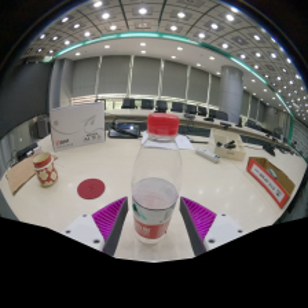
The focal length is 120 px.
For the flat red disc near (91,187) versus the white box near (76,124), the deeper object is the white box.
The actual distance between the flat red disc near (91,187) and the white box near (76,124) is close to 37.2 cm.
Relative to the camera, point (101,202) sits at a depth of 26.7 cm.
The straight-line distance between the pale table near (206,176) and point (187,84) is 554.7 cm.
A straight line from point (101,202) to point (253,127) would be 571.7 cm long.
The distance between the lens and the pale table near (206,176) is 41.6 cm.
